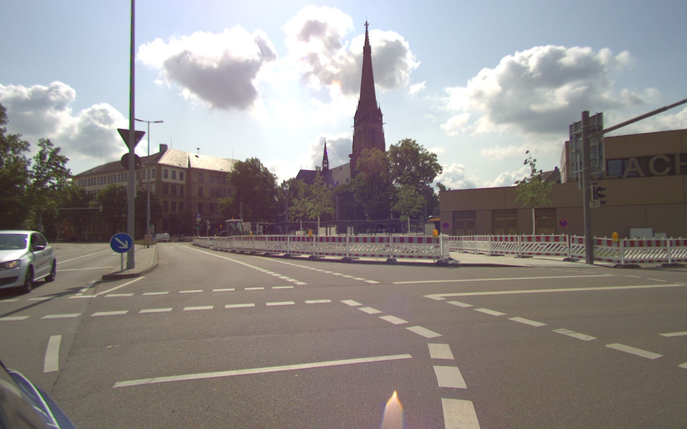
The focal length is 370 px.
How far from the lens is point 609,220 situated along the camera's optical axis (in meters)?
25.8

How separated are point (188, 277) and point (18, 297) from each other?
370 cm

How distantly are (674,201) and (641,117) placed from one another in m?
15.5

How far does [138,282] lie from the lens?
32.5 ft

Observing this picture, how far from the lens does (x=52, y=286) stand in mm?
9356

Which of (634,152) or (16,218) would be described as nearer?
(634,152)

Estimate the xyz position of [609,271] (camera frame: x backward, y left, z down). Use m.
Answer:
(-12.51, -8.84, 1.83)

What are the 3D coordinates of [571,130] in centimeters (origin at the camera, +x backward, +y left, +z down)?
(-1706, -1031, -369)

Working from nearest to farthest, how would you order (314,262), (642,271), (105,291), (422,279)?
(105,291) → (422,279) → (642,271) → (314,262)

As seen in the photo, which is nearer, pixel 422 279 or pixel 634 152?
pixel 422 279

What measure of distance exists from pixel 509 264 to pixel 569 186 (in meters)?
16.0

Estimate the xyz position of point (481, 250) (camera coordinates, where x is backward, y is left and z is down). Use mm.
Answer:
(-21657, -7941, 2032)

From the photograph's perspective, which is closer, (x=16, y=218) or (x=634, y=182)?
(x=634, y=182)

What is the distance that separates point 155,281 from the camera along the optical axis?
9.92m

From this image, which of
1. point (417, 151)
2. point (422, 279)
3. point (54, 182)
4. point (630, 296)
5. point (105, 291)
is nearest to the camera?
point (630, 296)

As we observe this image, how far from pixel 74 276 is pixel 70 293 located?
443 cm

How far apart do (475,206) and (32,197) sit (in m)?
59.9

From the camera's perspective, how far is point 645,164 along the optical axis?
989 inches

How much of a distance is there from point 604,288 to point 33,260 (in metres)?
13.2

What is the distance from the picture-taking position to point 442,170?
75553mm

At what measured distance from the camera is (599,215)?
85.5 feet

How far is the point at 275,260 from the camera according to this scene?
18597mm

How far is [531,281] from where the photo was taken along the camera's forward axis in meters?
9.45
